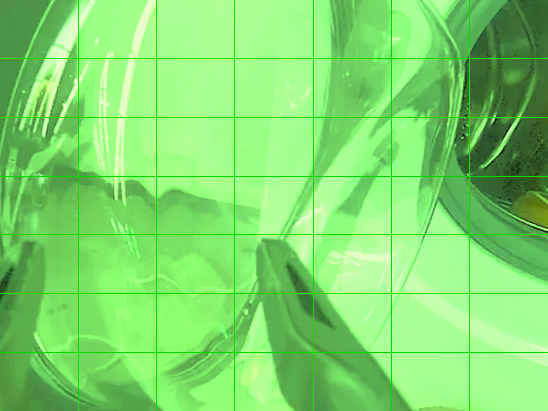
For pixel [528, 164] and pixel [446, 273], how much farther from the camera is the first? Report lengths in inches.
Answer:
12.2
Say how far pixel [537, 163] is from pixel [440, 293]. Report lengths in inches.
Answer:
15.6
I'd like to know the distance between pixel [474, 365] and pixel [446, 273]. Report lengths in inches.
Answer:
4.1
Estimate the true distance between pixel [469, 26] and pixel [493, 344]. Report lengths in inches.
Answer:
12.2
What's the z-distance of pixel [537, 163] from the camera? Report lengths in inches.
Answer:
35.1
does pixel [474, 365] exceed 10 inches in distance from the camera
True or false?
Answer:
True
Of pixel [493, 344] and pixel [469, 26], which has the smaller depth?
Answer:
pixel [469, 26]
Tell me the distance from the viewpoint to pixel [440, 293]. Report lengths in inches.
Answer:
23.5
